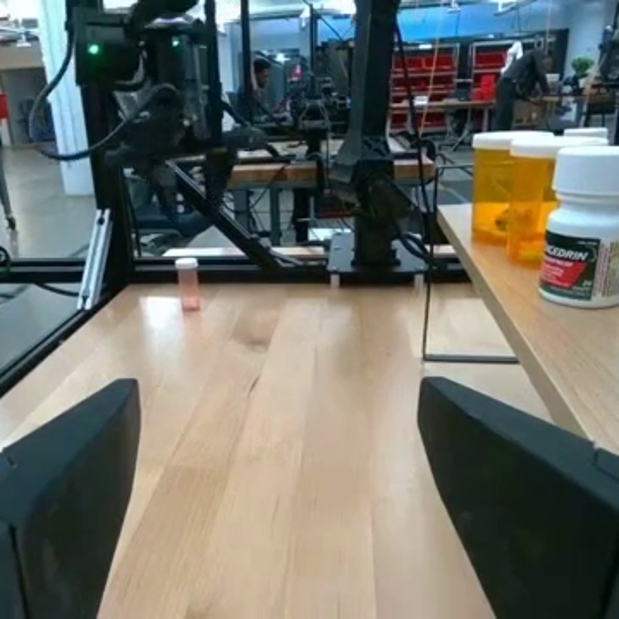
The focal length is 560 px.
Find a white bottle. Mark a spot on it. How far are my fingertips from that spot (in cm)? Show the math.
Where the fingertips would meet: pixel (297, 406), depth ~ 10.9 cm
White bottle: pixel (597, 171), depth ~ 22.8 cm
Ahead = object depth - fingertip depth = 22.8 - 10.9 = 11.9 cm
Right of the fingertips ~ 13.5 cm
Down from the fingertips ~ -7.6 cm
Straight-line distance = sqrt(ahead**2 + right**2 + down**2) = sqrt(11.9**2 + 13.5**2 + (-7.6)**2) = 19.5 cm
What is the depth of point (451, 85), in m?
3.336
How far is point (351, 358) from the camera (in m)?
0.551
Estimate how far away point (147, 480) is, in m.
0.385
